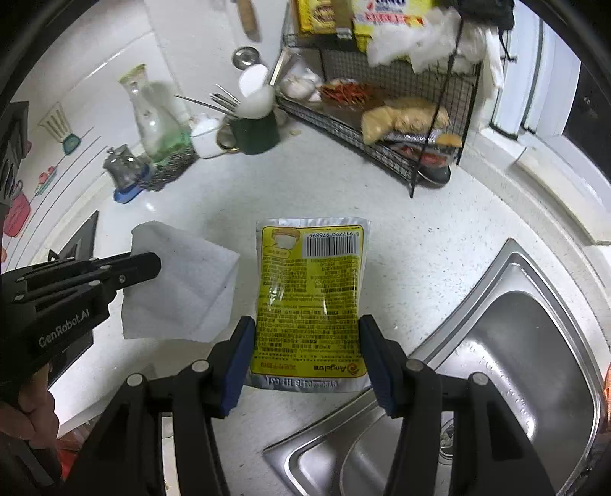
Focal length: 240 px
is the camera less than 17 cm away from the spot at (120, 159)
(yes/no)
no

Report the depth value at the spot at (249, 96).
30.0 cm

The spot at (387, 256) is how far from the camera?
25.5 cm

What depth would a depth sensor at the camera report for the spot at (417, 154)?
26.5 cm

